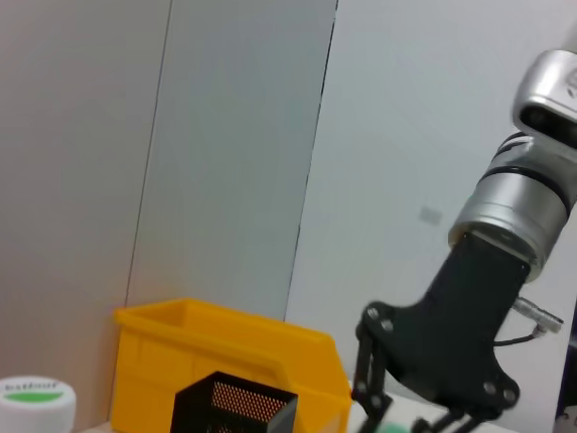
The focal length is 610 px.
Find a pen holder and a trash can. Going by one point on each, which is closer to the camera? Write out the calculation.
Pen holder: at (229, 419), depth ≈ 42.3 cm
Trash can: at (235, 353), depth ≈ 55.0 cm
Compare the depths: 42.3 < 55.0
Answer: pen holder
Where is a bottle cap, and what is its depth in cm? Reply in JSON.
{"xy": [27, 413], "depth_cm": 20.9}
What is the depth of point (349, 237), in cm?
96.4
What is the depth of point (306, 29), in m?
0.904
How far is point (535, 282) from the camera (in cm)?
85.8
